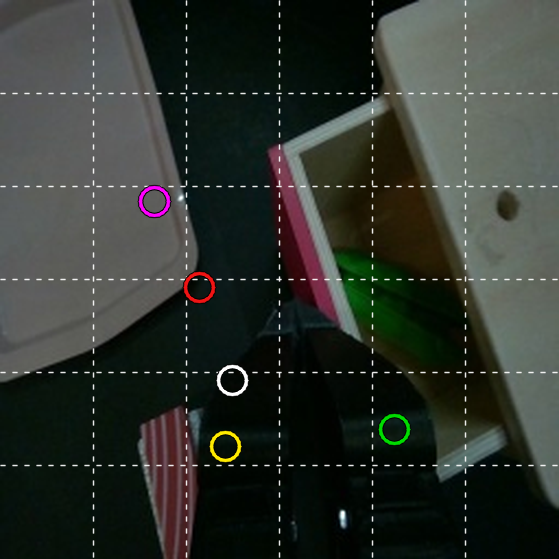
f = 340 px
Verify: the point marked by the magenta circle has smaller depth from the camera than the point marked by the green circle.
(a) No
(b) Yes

a

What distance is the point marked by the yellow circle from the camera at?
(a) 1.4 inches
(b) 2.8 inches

b

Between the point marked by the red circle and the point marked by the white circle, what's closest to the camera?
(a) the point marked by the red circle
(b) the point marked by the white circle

b

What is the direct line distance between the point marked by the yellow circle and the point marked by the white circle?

0.7 inches

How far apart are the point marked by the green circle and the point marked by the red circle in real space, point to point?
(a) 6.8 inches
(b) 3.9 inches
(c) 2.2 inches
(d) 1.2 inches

a

